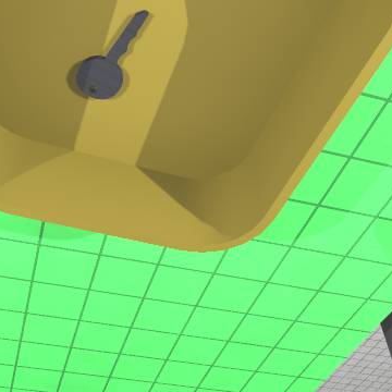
Who's farther from the camera here, the tray located at (173, 117) or the spot at (50, 228)?
=> The spot at (50, 228) is further away.
How far into the scene is the key located at (107, 65), counting from the camera?
=> It's about 0.236 meters away.
Guess how far the spot at (44, 15) is from the lens.
=> Depth: 0.222 meters.
